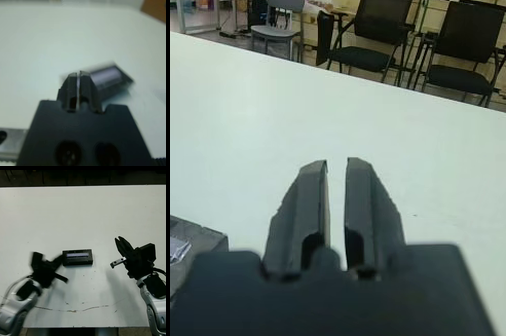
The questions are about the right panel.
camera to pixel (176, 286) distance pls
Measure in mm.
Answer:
162
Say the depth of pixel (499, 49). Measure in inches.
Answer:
91.5
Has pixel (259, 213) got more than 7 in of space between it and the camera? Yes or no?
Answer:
Yes.
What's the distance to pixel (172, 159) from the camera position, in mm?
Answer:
304
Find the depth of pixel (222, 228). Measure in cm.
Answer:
23.4
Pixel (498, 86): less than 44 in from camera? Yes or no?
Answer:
No.
